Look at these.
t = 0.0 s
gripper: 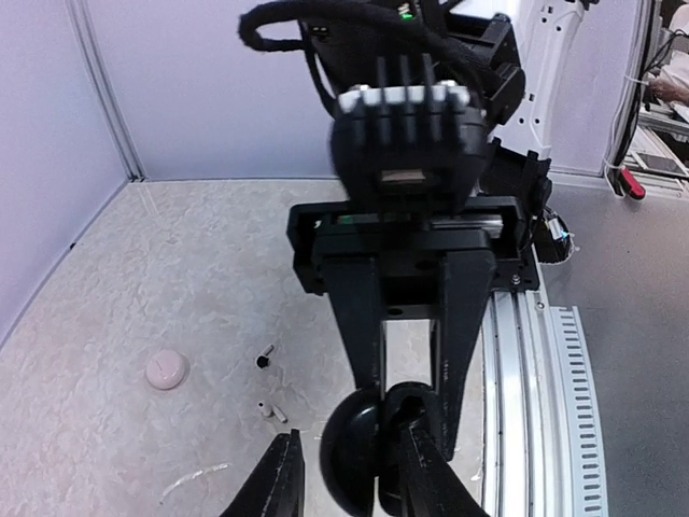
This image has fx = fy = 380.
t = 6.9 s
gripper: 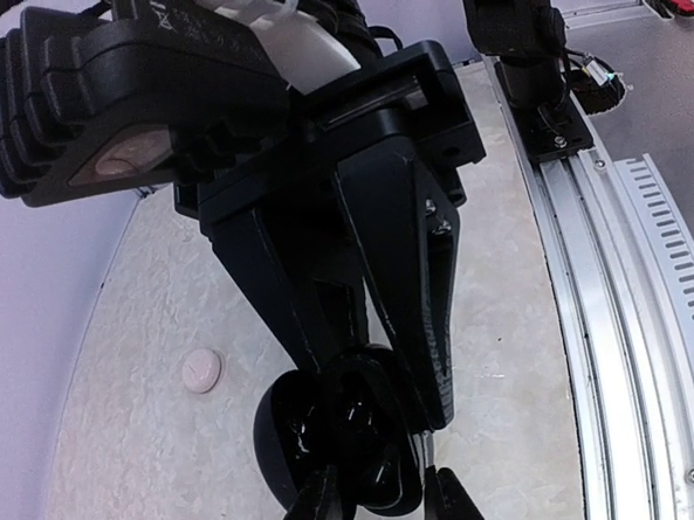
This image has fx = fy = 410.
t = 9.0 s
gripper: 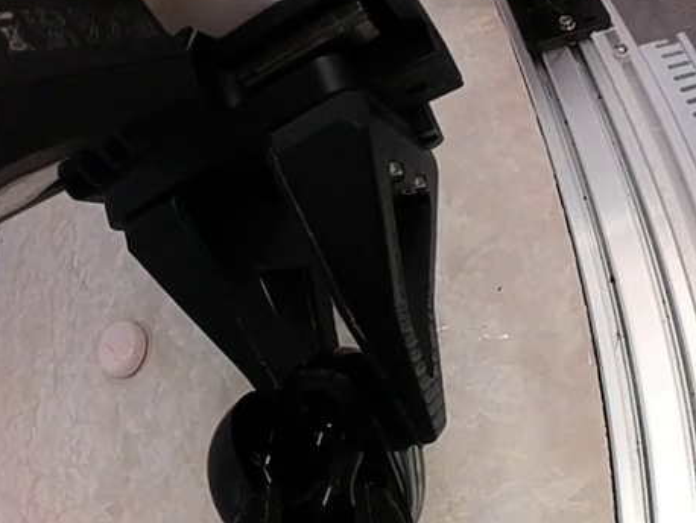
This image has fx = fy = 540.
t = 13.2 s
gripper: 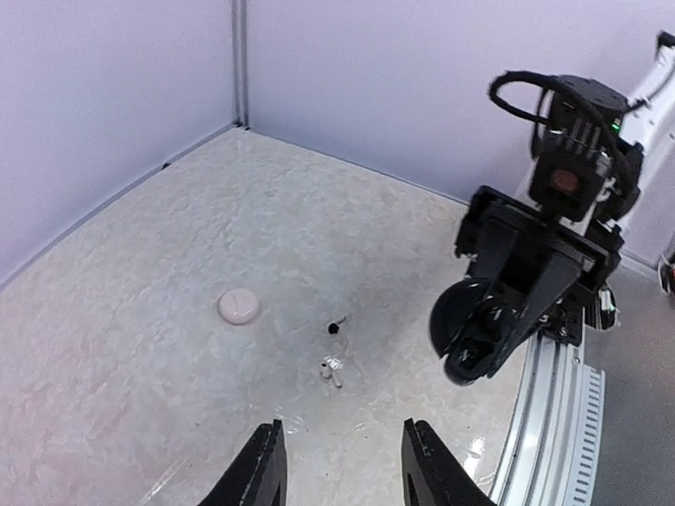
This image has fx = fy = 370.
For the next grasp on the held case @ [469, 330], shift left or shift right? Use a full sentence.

With respect to the fingers, the held case @ [469, 330] is located on the right.

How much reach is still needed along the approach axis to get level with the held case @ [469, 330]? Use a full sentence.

The along-axis distance from the fingertips to the held case @ [469, 330] works out to 7 cm.

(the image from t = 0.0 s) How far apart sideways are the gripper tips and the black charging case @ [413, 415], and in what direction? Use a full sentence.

The side offset from the fingertips to the black charging case @ [413, 415] works out to 2 cm to the right.

